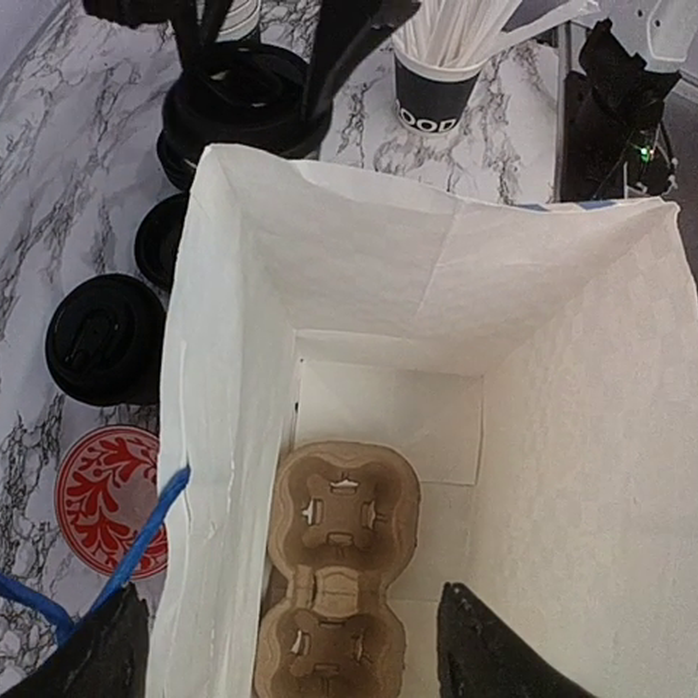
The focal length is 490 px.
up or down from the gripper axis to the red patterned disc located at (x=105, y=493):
down
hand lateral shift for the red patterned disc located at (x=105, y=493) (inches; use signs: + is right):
-5.9
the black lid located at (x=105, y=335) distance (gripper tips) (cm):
24.3
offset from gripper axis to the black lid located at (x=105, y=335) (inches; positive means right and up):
-4.6, -0.9
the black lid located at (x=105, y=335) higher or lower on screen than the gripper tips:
higher
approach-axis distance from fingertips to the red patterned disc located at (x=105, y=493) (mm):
231
